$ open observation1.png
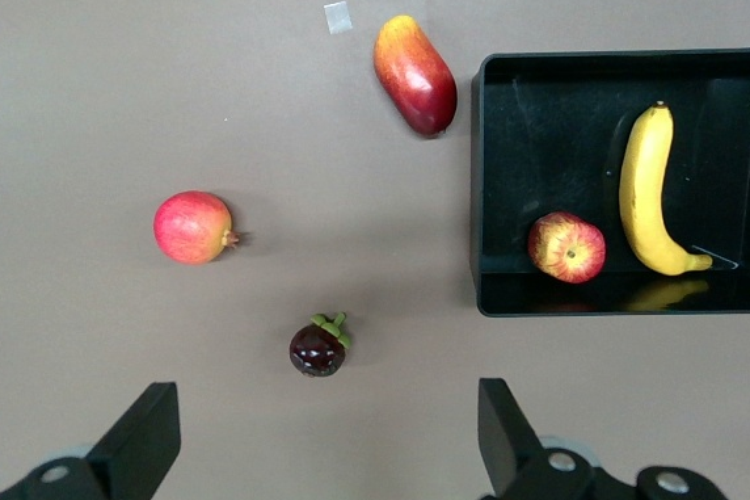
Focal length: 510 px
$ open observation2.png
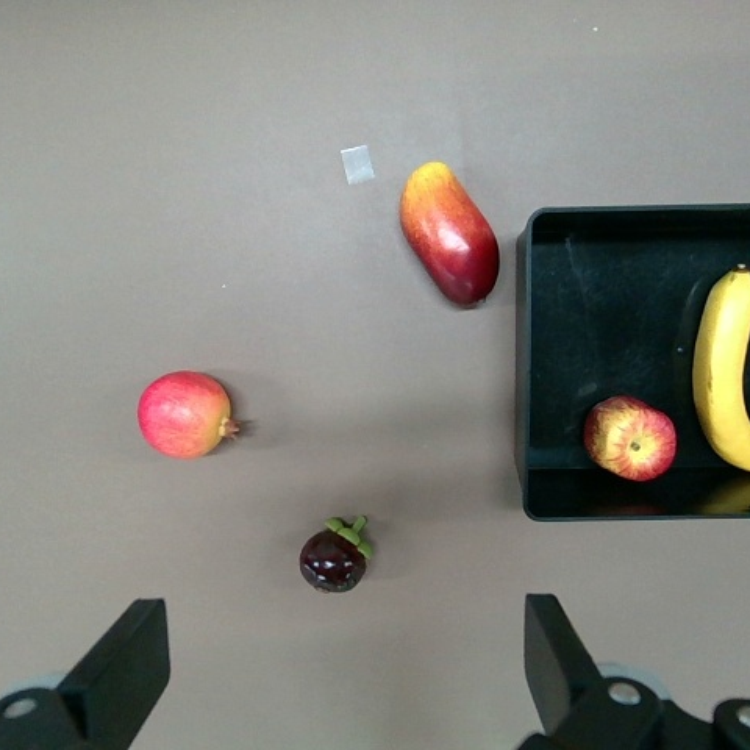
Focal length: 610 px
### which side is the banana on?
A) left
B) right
B

